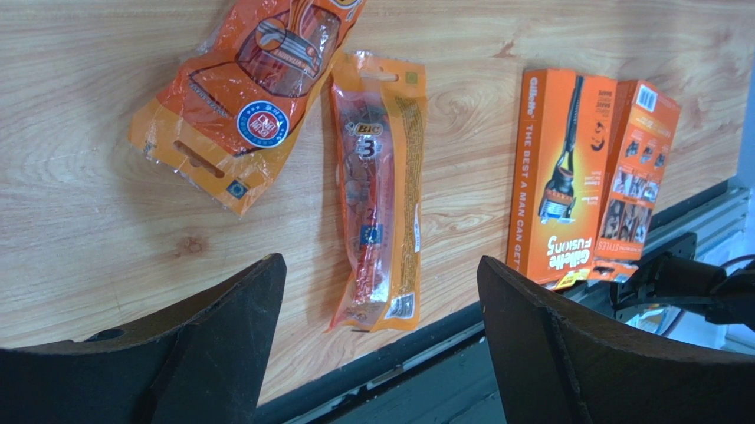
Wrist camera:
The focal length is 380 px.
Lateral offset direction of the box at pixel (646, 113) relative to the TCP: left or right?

right

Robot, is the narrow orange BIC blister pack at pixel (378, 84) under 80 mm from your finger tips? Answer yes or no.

No.

